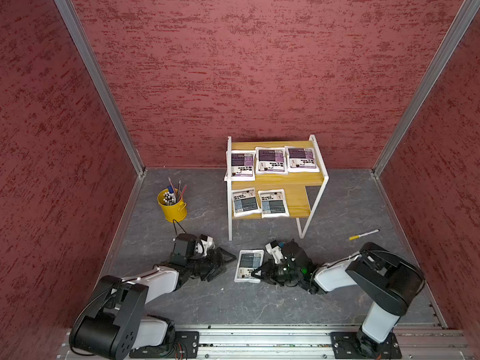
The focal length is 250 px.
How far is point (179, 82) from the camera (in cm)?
92.8
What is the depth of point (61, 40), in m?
0.74
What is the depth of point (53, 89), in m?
0.71
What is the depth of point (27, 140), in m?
0.63
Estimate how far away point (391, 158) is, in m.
1.17
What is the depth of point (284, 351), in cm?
74.7
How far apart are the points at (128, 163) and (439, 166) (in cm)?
128.6
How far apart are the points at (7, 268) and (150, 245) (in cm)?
42.9
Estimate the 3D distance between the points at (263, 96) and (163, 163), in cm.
61.3
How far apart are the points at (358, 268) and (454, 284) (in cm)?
55.3
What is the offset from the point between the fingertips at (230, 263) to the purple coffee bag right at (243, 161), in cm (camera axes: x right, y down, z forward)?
4.7, -34.7, -10.7
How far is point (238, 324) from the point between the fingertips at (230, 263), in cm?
19.3
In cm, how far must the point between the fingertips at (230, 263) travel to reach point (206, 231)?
19.9
